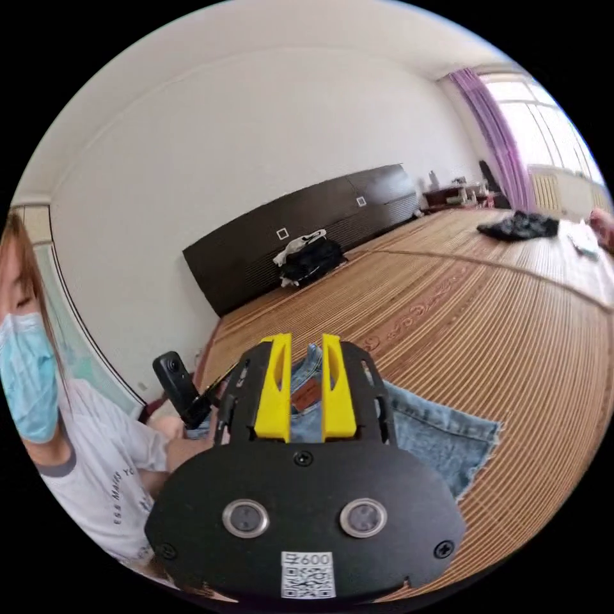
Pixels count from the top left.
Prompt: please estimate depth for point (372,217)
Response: 1.47 meters

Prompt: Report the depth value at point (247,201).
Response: 1.23 meters

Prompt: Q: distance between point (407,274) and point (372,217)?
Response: 1.15 meters

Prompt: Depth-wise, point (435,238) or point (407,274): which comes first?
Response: point (407,274)

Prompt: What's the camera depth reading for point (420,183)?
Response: 1.56 meters

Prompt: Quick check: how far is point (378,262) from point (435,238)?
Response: 0.38 meters

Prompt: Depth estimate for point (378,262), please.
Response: 0.83 meters

